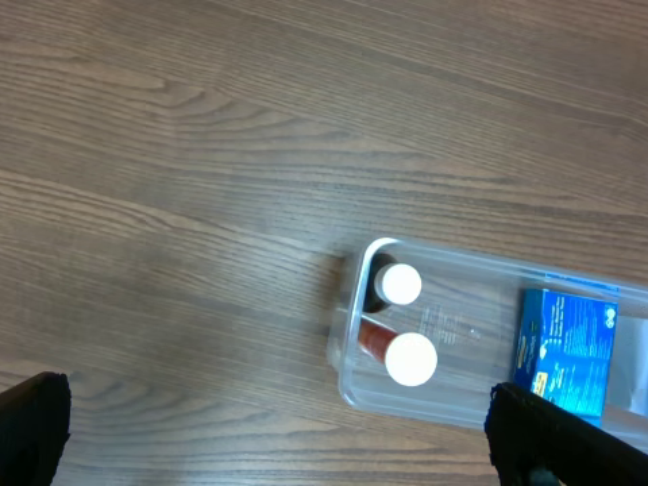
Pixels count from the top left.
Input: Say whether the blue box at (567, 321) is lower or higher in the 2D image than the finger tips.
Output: higher
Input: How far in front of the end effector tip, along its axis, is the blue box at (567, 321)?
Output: 26.7 cm
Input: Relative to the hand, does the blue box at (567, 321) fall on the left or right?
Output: right
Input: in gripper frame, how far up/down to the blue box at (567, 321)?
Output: down: 17.5 cm
